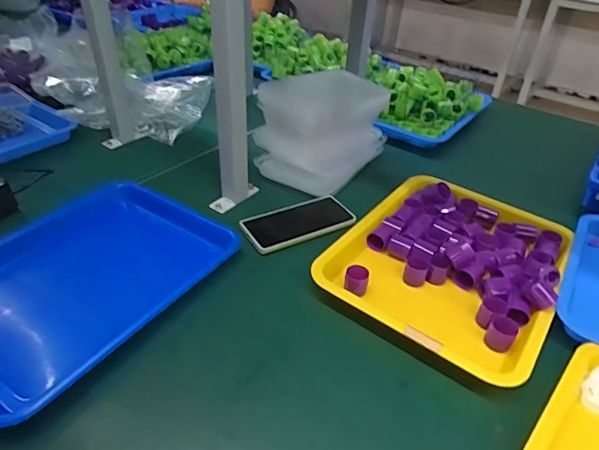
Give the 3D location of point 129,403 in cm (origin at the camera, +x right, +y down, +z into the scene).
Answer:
(-16.3, 17.2, 42.7)

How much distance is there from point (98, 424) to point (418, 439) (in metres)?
0.296

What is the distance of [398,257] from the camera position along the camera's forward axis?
0.614m

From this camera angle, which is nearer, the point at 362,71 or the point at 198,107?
the point at 362,71

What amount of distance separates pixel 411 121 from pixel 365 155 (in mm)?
178

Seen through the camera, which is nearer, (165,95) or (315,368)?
(315,368)

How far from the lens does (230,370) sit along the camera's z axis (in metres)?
0.472

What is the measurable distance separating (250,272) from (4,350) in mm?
306

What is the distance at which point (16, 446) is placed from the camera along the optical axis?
385 mm

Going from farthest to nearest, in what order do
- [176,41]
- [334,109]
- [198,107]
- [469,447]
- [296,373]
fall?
[176,41]
[198,107]
[334,109]
[296,373]
[469,447]

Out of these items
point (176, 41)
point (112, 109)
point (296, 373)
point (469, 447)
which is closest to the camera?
point (469, 447)

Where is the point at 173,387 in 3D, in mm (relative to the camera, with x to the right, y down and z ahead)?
(-126, 162, 444)

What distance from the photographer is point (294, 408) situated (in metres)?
0.444

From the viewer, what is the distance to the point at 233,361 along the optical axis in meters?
0.481

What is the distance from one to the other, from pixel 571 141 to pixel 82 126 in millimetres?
932

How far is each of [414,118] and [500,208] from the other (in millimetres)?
312

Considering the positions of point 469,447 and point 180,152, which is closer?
point 469,447

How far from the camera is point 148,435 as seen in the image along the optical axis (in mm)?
410

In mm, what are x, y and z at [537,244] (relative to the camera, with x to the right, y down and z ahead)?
(335, 27, 626)

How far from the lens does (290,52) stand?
3.444 ft

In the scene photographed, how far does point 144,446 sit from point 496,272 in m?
0.451

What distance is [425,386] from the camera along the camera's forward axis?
45.3 cm

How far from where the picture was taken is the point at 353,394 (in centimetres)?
44.9
